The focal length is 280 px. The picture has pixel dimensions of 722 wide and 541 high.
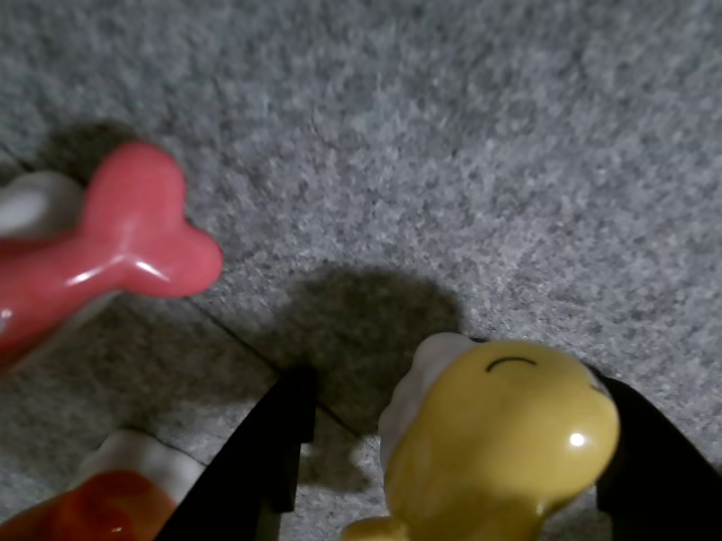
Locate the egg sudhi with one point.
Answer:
(501, 445)

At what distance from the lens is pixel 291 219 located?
0.285 feet

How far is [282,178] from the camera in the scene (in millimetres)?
82

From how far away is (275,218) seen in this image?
0.087 m

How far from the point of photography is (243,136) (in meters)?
0.078

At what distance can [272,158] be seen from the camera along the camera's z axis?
80 millimetres

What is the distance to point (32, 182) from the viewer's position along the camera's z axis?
2.89 inches

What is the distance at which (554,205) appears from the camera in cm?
8.5

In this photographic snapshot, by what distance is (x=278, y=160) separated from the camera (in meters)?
0.081
